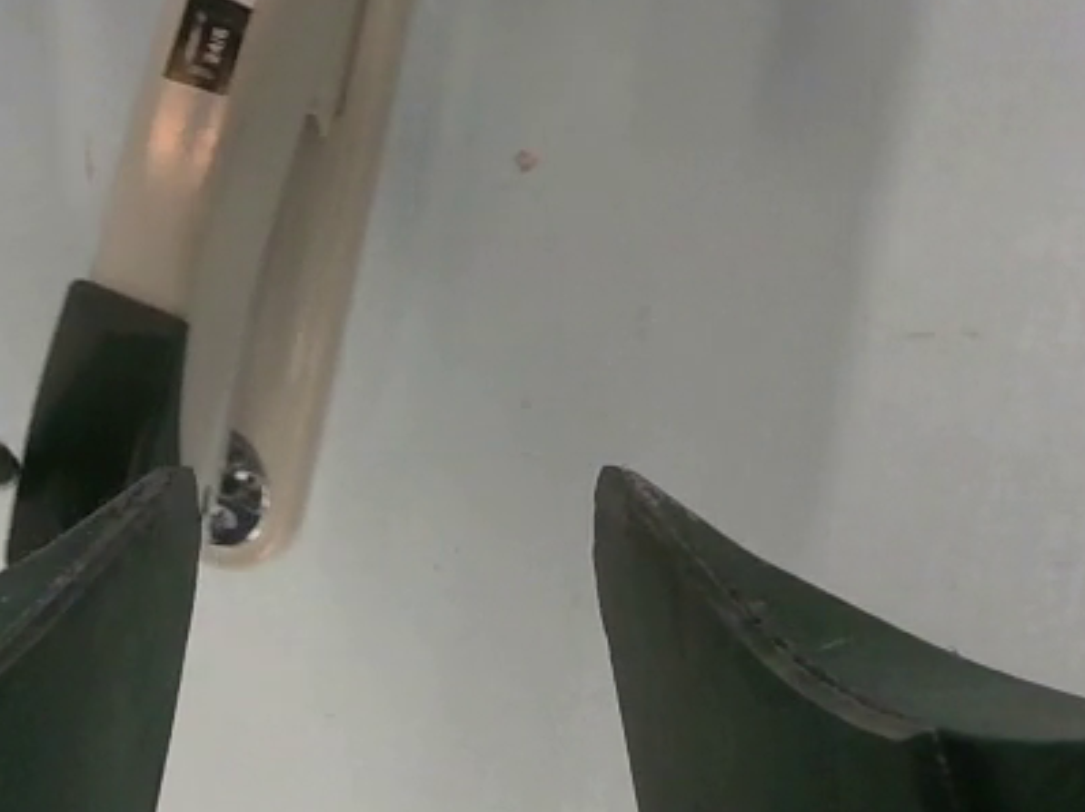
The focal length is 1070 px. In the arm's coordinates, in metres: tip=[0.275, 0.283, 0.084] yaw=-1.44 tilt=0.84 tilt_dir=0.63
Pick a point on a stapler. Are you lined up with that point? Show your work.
Stapler: pixel (254, 175)
Going straight down, the gripper lands at: (552, 407)
Gap right in the image: about -0.040 m
Gap up in the image: about 0.045 m
Image right, in the arm's axes = (cos(yaw), sin(yaw)) = (cos(-1.44), sin(-1.44)) = (0.130, -0.991)
Image up, in the arm's axes = (-sin(yaw), cos(yaw)) = (0.991, 0.130)
Move = gap right * image right + gap up * image up = -0.040 * (0.130, -0.991) + 0.045 * (0.991, 0.130) = (0.039, 0.045) m
New position = tip + move = (0.275, 0.283) + (0.039, 0.045) = (0.314, 0.328) m
Length of the move = sqrt(0.039^2 + 0.045^2) = 0.060 m
Lined up (within 0.02 m)? 0.060 >= 0.02, so no
